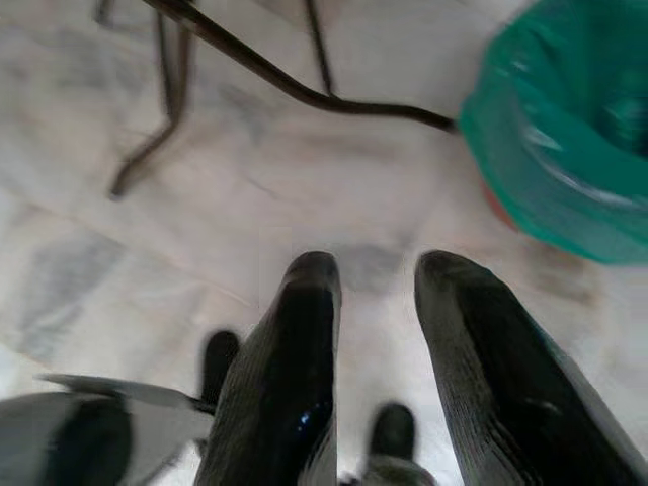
Question: camera to pixel (x=516, y=156) longer than camera to pixel (x=392, y=209)?
Answer: no

Question: Depth comparison between pixel (x=378, y=437) and pixel (x=290, y=228): which is farther?
Answer: Pixel (x=290, y=228), it's more distant.

Question: Quick one: depth of pixel (x=610, y=424)?
Answer: The depth is 5.7 centimetres.

Question: Is pixel (x=417, y=450) at less than 50 centimetres from the camera?
Answer: no

Question: What distance is pixel (x=388, y=292) from the camera at?
Answer: It's about 64.9 centimetres away.

